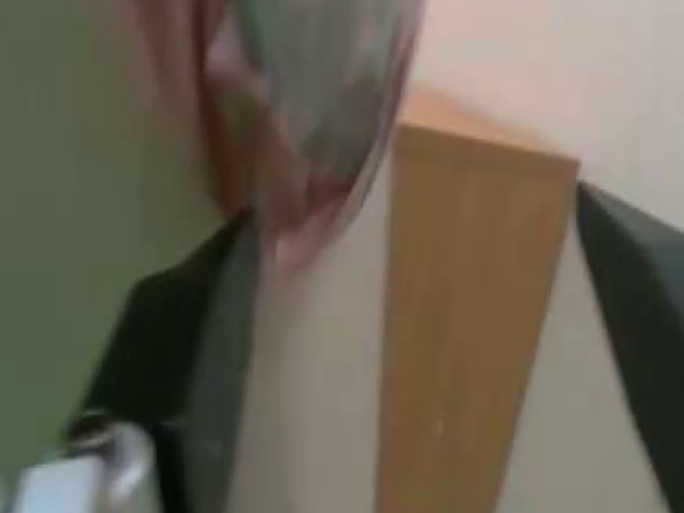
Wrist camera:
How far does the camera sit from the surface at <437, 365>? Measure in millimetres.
about 514 mm
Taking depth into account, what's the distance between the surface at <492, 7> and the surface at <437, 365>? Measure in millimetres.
about 297 mm
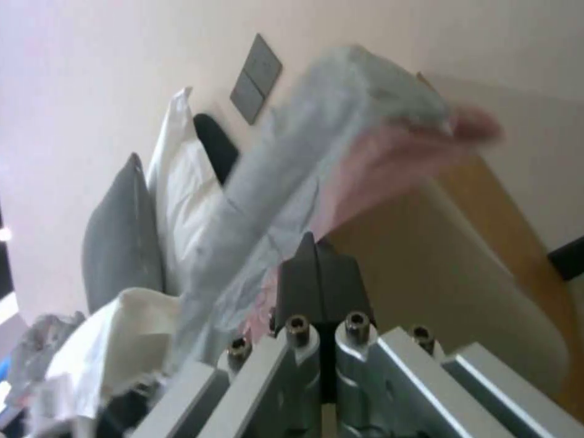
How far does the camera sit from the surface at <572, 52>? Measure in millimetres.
about 496 mm
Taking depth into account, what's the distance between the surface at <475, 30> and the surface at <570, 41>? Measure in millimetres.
about 140 mm
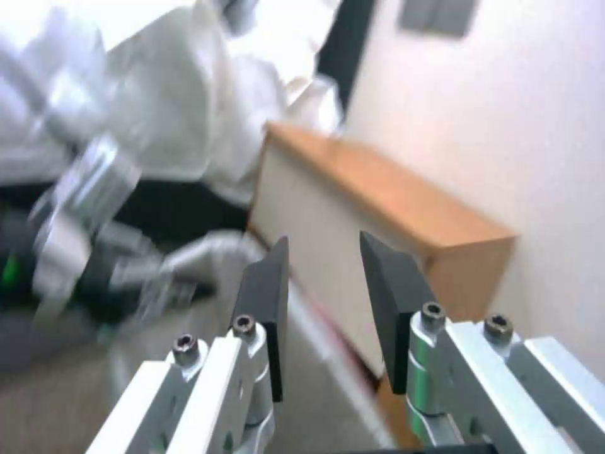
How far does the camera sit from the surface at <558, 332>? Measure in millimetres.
about 532 mm
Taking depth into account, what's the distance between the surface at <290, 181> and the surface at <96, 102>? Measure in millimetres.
about 310 mm
